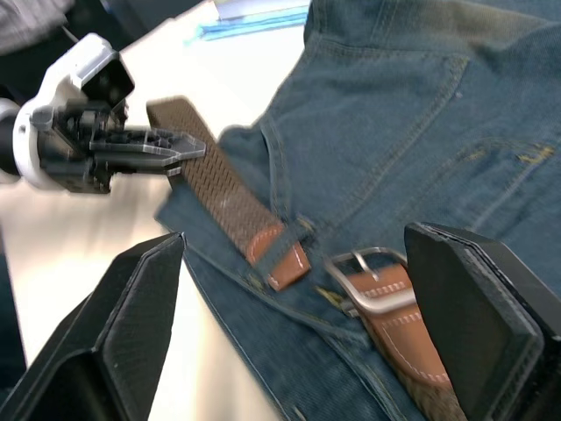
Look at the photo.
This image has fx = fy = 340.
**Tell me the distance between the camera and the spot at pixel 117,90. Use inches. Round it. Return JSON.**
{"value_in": 10}

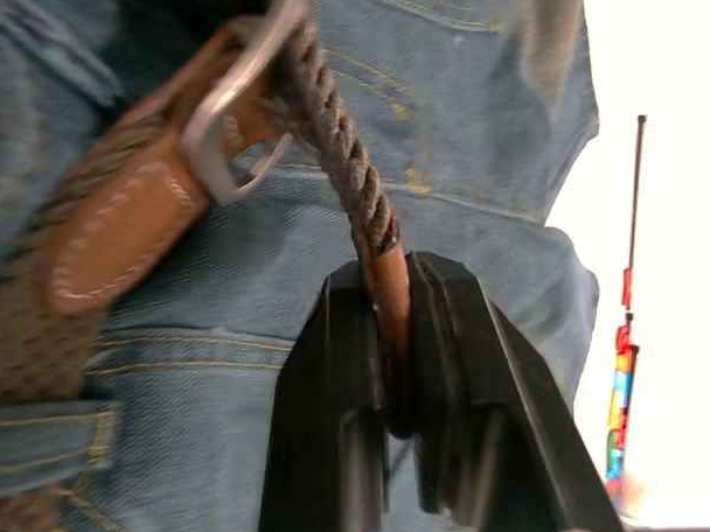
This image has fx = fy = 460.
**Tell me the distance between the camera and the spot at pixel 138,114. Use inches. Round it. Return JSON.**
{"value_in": 3}

